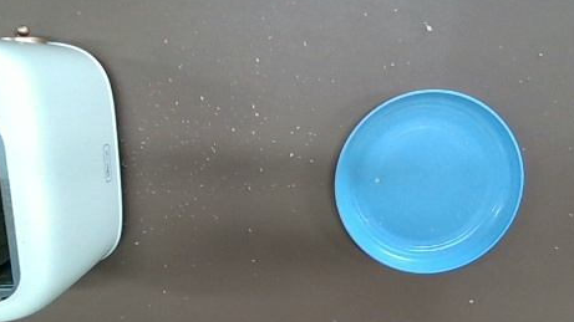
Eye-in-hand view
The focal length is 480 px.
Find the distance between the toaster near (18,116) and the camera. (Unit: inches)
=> 13.6
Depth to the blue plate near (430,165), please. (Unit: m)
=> 0.517
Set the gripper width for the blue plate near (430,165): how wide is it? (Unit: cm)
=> 19.9
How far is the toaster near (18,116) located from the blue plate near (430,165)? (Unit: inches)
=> 15.0
